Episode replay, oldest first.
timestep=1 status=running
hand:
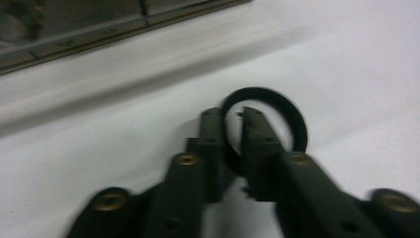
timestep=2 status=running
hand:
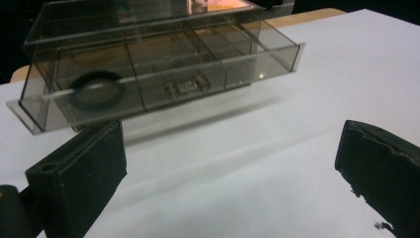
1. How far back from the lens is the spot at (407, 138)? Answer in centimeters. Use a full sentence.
Seen from the camera, the spot at (407, 138) lies at a depth of 24.2 centimeters.
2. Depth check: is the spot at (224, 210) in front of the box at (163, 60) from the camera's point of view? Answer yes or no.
Yes
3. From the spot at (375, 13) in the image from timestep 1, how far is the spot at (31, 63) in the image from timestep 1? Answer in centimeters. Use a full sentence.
distance from the spot at (375, 13) in the image from timestep 1 to the spot at (31, 63) in the image from timestep 1 is roughly 23.9 centimeters
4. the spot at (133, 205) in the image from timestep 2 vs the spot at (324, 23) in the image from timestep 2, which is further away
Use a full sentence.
As for the spot at (133, 205) in the image from timestep 2 and the spot at (324, 23) in the image from timestep 2, the farther away is the spot at (324, 23) in the image from timestep 2.
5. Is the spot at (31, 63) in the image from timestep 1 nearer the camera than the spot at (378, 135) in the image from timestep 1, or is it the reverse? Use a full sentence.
Of the spot at (31, 63) in the image from timestep 1 and the spot at (378, 135) in the image from timestep 1, nearest the camera position is the spot at (378, 135) in the image from timestep 1.
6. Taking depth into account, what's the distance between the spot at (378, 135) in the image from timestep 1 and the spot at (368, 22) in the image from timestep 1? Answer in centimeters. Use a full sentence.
The estimated distance from the spot at (368, 22) in the image from timestep 1 to the spot at (378, 135) in the image from timestep 1 is 8.9 centimeters.
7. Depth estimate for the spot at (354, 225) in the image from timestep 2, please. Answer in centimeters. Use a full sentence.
The z-distance from the camera to the spot at (354, 225) in the image from timestep 2 is 17.5 centimeters.
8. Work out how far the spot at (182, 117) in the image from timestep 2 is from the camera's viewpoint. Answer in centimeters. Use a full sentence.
The image puts the spot at (182, 117) in the image from timestep 2 at a depth of 26.7 centimeters.
